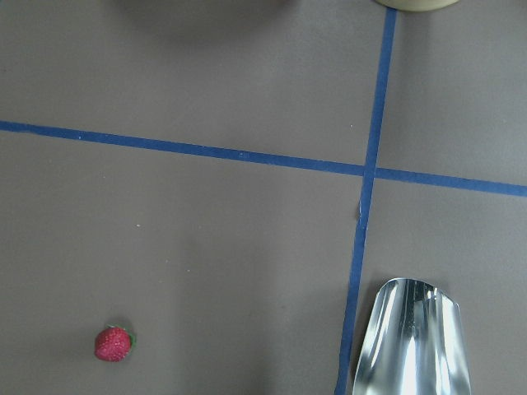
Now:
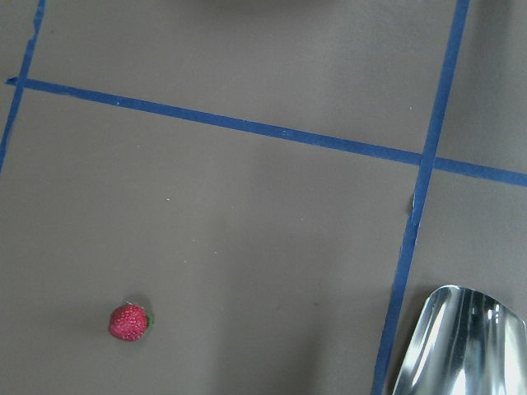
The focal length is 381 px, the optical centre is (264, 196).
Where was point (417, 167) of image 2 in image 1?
[361, 177]
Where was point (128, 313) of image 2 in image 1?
[111, 336]
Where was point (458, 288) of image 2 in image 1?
[403, 280]
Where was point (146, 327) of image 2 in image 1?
[129, 346]
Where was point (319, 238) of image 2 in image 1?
[282, 248]
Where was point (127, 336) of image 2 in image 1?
[113, 357]
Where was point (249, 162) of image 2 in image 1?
[212, 184]
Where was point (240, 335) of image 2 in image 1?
[218, 342]
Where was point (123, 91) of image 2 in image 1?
[83, 125]
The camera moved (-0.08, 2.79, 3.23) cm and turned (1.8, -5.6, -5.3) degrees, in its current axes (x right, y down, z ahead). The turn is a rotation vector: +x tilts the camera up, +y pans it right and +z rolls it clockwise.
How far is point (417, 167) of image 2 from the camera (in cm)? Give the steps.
Same point in image 1: (361, 177)
Lens distortion: small
With the camera's turn undone = (361, 177) rotated by (-1.8, 5.6, 5.3) degrees = (403, 200)
Disparity in y = 200 − 167 = 33 px
Pixels from centre = 200 − 196 = 4 px
Depth = (focal length × move down − pixels from centre × move ahead) ÷ disparity = (381 × 2.79 − 4 × 3.23) ÷ 33 = (1062.99 − 12.92) ÷ 33 = 1050.07 ÷ 33 = 31.8 cm
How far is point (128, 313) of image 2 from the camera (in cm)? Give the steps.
Same point in image 1: (111, 336)
Lens distortion: small
With the camera's turn undone = (111, 336) rotated by (-1.8, 5.6, 5.3) degrees = (139, 332)
Disparity in y = 332 − 313 = 19 px
Pixels from centre = 332 − 196 = 136 px
Depth = (focal length × move down − pixels from centre × move ahead) ÷ disparity = (381 × 2.79 − 136 × 3.23) ÷ 19 = (1062.99 − 439.28) ÷ 19 = 623.71 ÷ 19 = 32.8 cm
